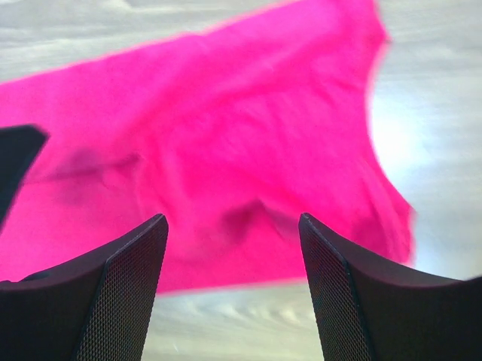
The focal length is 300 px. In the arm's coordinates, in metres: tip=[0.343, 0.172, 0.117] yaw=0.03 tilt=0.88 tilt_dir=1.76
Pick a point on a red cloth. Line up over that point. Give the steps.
Red cloth: at (228, 131)
Going straight down, the gripper lands at: (254, 207)
Offset right in the image ≈ -0.022 m
Offset up in the image ≈ 0.062 m
Image right, in the arm's axes = (cos(yaw), sin(yaw)) = (cos(0.03), sin(0.03)) = (1.000, 0.030)
Image up, in the arm's axes = (-sin(yaw), cos(yaw)) = (-0.030, 1.000)
Move = offset right × image right + offset up × image up = -0.022 × (1.000, 0.030) + 0.062 × (-0.030, 1.000) = (-0.024, 0.061) m
Goal = tip + move = (0.343, 0.172) + (-0.024, 0.061) = (0.319, 0.233) m
Distance to move = √((-0.024)² + 0.061²) = 0.066 m
Lined up before moving (within 0.02 m)? 0.066 ≥ 0.02, so no
